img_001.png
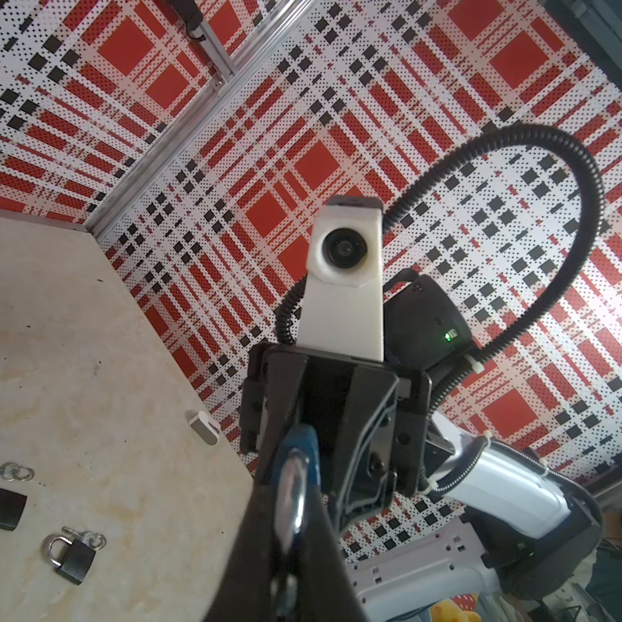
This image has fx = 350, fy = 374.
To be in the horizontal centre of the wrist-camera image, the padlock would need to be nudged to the right.
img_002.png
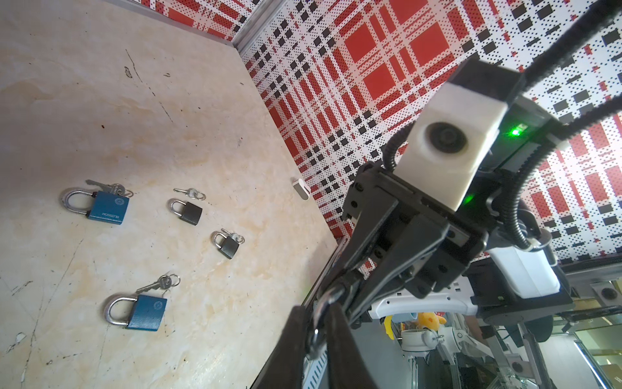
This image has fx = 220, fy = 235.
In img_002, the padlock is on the left.
